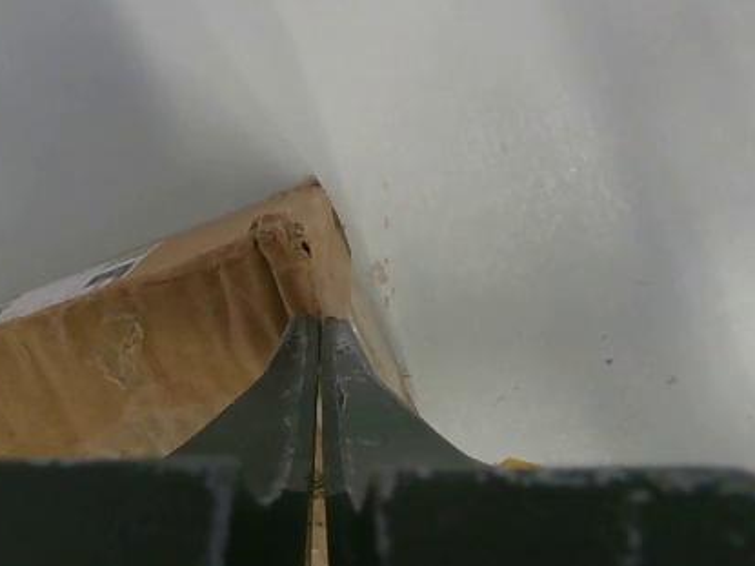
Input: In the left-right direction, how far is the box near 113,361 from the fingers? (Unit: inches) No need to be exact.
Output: Left 2 in.
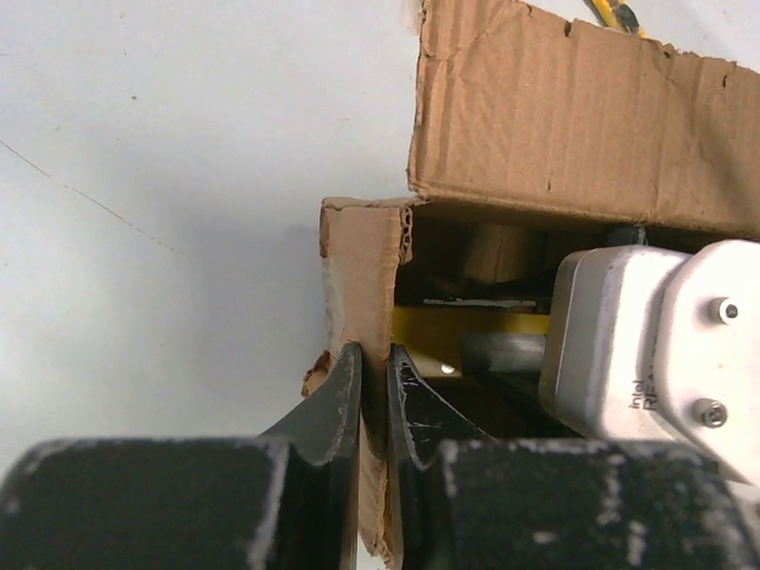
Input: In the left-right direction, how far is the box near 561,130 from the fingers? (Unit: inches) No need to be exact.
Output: Right 2 in.
